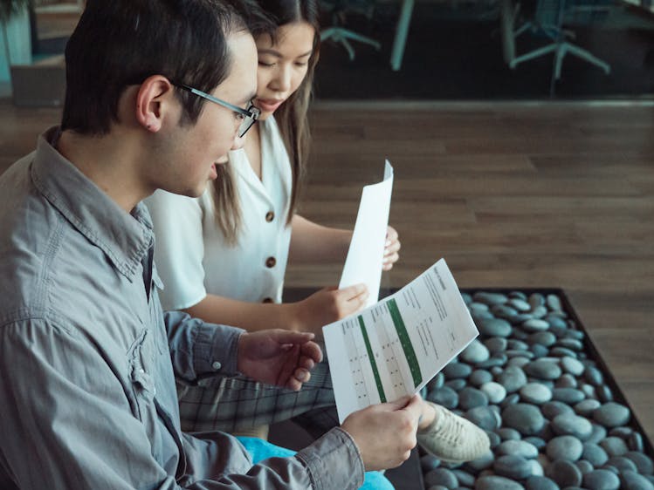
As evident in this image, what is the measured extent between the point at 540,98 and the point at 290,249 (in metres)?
3.80

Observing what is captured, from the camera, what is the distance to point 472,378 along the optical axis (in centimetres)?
234

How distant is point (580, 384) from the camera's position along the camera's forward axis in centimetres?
231

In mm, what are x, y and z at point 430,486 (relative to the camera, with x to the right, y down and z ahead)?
(243, 566, 1924)

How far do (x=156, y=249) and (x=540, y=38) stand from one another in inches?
170

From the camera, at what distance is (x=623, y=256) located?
310 cm

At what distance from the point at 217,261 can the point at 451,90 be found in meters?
3.98

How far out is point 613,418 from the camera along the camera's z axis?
7.02 ft

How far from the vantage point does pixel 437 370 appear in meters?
1.14

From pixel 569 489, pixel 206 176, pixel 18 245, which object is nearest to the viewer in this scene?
pixel 18 245

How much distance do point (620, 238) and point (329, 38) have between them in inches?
103

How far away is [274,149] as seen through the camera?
1.72 meters

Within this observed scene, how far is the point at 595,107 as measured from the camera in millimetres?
5198

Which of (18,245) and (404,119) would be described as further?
(404,119)

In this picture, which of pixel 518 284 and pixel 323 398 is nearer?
pixel 323 398

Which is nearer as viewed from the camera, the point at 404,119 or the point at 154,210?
the point at 154,210

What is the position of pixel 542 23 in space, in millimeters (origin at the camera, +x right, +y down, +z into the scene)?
(1358, -1394, 5187)

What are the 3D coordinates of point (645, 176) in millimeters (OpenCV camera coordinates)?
(1516, -326, 3919)

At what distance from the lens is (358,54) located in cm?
533

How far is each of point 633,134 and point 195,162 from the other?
410 cm

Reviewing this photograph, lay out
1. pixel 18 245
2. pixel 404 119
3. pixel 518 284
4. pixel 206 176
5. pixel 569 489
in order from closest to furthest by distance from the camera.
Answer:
pixel 18 245 < pixel 206 176 < pixel 569 489 < pixel 518 284 < pixel 404 119

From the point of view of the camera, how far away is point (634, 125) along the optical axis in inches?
188

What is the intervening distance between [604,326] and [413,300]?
1474 millimetres
